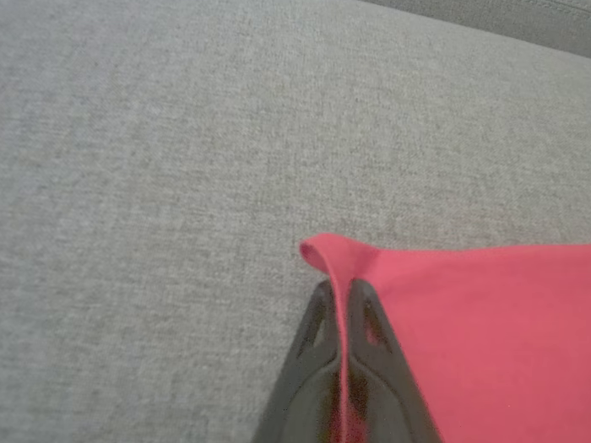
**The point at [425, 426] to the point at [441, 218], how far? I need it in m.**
Close to 0.079 meters.

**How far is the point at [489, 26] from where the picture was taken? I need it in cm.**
I'd estimate 34.1 centimeters.

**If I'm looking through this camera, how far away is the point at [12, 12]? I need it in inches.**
6.5 inches.

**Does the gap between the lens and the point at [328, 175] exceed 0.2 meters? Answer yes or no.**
no

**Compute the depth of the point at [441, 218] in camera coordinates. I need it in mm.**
Maybe 126 millimeters.

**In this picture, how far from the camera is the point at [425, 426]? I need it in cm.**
5.9 centimeters from the camera.

